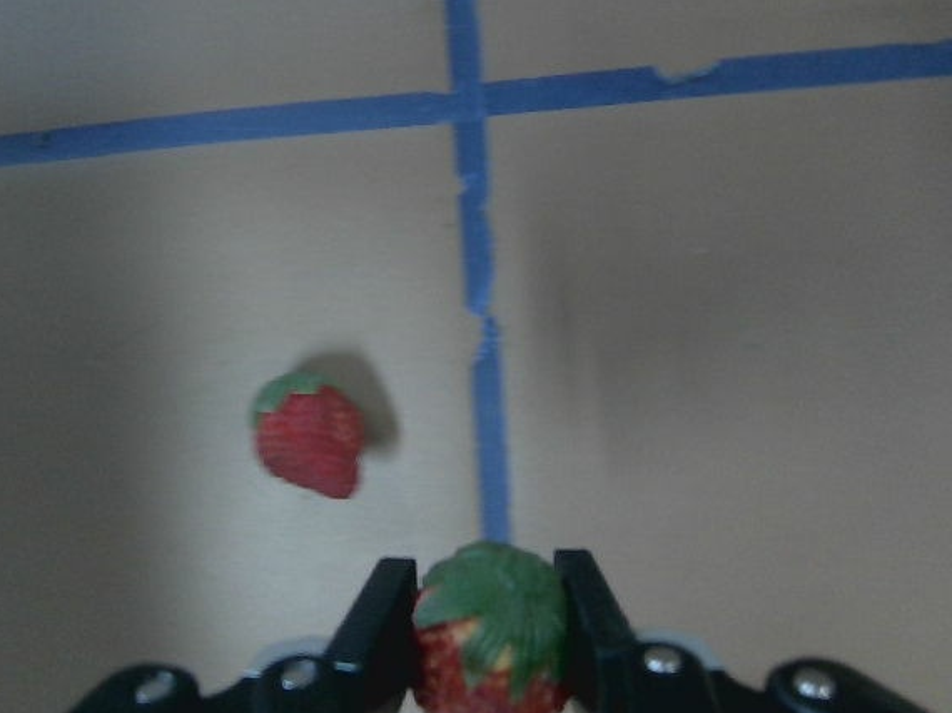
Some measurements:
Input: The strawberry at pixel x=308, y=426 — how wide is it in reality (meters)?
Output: 0.032 meters
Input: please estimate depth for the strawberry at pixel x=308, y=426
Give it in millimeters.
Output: 213 millimeters
